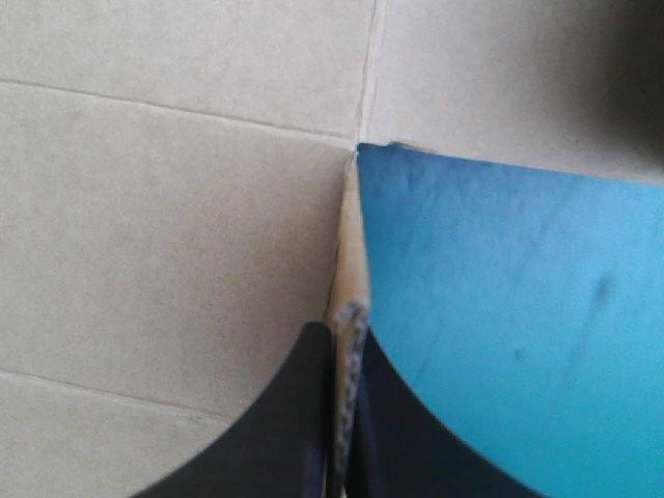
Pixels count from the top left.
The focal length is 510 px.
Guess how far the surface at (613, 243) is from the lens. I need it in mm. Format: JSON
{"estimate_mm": 187}
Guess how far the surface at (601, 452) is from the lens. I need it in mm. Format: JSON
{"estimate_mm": 204}
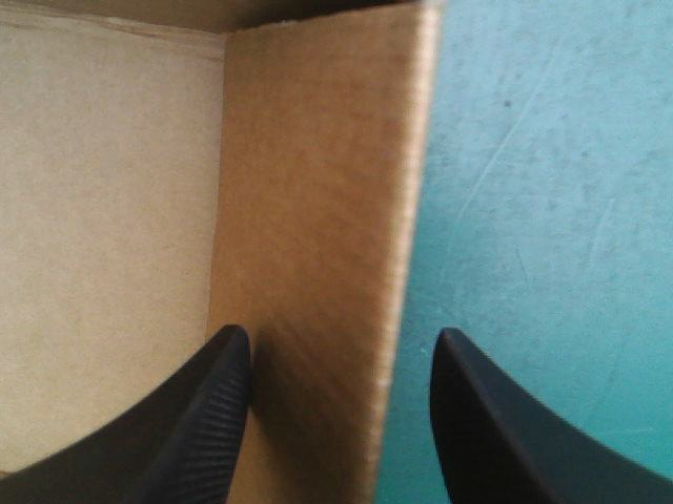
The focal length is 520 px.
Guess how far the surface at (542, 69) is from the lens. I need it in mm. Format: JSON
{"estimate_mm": 168}
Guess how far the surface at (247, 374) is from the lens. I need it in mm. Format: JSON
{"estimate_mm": 116}
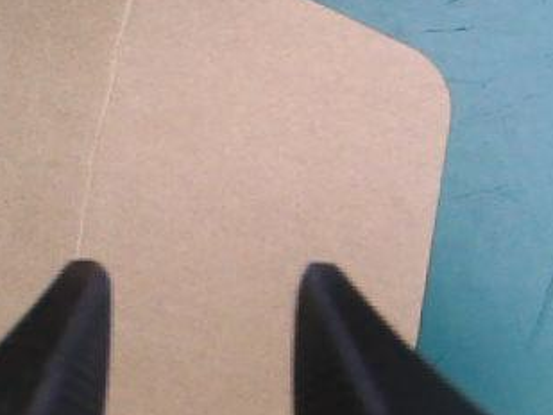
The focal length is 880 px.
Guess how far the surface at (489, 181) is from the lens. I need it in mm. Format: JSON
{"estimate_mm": 249}
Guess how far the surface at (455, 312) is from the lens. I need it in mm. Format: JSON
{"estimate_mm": 249}
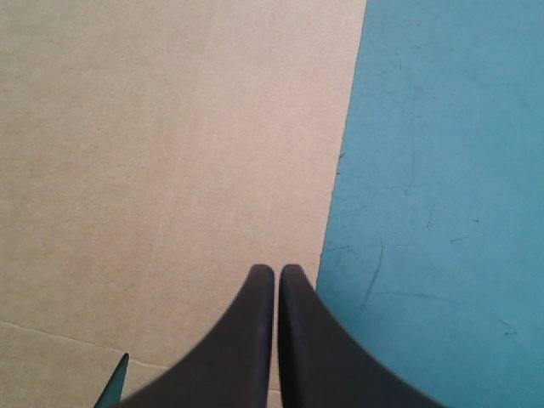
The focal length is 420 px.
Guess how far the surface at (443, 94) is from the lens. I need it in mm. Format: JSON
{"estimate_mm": 266}
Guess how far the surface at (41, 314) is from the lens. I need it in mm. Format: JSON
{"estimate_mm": 255}
